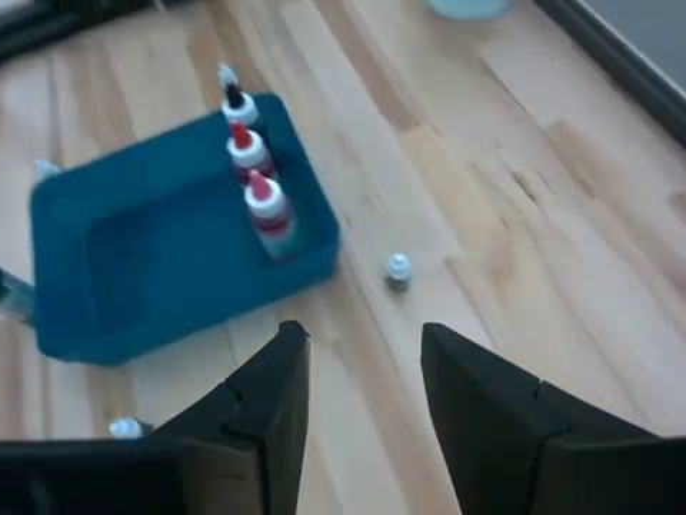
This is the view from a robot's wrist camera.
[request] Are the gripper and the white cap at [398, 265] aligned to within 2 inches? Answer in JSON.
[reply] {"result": false}
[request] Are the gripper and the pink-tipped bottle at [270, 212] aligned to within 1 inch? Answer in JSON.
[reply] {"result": false}
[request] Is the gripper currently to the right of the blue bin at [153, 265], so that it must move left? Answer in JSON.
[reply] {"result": true}
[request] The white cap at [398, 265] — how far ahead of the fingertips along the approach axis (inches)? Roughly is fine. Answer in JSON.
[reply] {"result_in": 10}
